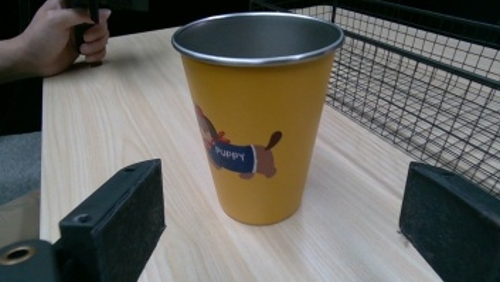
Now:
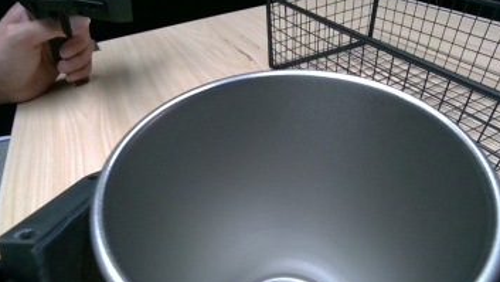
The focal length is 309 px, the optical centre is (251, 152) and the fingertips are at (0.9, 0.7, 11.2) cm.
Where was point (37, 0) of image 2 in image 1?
out of view
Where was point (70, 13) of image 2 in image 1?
[100, 2]
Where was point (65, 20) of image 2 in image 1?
[95, 9]
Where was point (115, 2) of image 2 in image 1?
out of view
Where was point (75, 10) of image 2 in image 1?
[106, 0]
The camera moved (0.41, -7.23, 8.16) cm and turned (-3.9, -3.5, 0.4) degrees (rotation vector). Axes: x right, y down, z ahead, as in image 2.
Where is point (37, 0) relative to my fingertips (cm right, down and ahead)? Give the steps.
Match in image 1: out of view, so can't triangulate
Depth: about 24.5 cm
Right of the camera: about -17.2 cm
Down from the camera: about -12.2 cm
From the fingertips = (right, down, depth) - fingertips = (-17.2, -12.2, 24.5) - (0.9, 0.7, 11.2) = (-18.1, -12.9, 13.3) cm
If I closed now, would that point be between the fingertips? no
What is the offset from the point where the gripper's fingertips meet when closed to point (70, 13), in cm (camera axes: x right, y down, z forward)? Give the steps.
Match in image 1: (100, 2)
Lens distortion: small
With the camera's turn undone = (100, 2) rotated by (3.9, 3.5, -0.4) degrees = (117, -19)
Shift in x = 117 - 70 = 47 px
Pixels from centre = 117 - 251 = -134 px
Depth = (focal length * move right - pixels from centre * move ahead) / shift = (309 * 0.41 - (-134) * 8.16) / 47 = (126.69 - (-1093.44)) / 47 = 1220.13 / 47 = 26.0 cm
Right of the camera: about -15.4 cm
Down from the camera: about -11.9 cm
From the fingertips = (right, down, depth) - fingertips = (-15.4, -11.9, 26.0) - (0.9, 0.7, 11.2) = (-16.3, -12.6, 14.8) cm
If I closed now, would that point be between the fingertips? no
